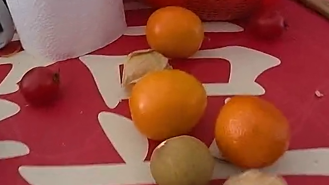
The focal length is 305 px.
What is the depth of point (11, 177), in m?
0.145
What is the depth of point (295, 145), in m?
0.150
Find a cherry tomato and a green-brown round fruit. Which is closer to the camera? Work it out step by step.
Cherry tomato: pixel (40, 85), depth ≈ 16.2 cm
Green-brown round fruit: pixel (181, 165), depth ≈ 12.1 cm
Depths: 12.1 < 16.2
Closer to the camera: green-brown round fruit
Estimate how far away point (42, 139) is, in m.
0.158
